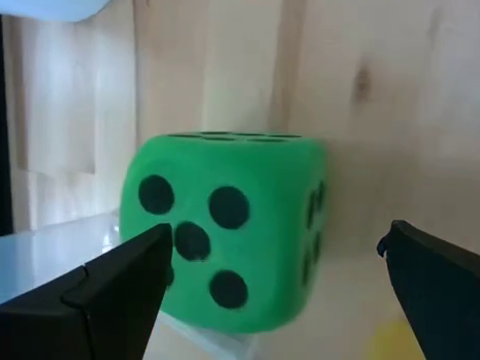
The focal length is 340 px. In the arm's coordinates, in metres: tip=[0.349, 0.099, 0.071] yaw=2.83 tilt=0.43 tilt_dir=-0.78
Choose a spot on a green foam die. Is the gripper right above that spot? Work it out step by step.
Green foam die: at (221, 241)
Where the gripper would land: (282, 229)
Offset right in the image ≈ -0.023 m
Offset up in the image ≈ -0.006 m
Image right, in the arm's axes = (cos(yaw), sin(yaw)) = (cos(2.83), sin(2.83)) = (-0.952, 0.307)
Image up, in the arm's axes = (-sin(yaw), cos(yaw)) = (-0.307, -0.952)
Move = offset right · image right + offset up · image up = -0.023 · (-0.952, 0.307) + (-0.006) · (-0.307, -0.952) = (0.024, -0.001) m
Goal = tip + move = (0.349, 0.099) + (0.024, -0.001) = (0.373, 0.098) m
Distance to move = √(0.024² + (-0.001)²) = 0.024 m
Lined up (within 0.02 m)? 0.024 ≥ 0.02, so no
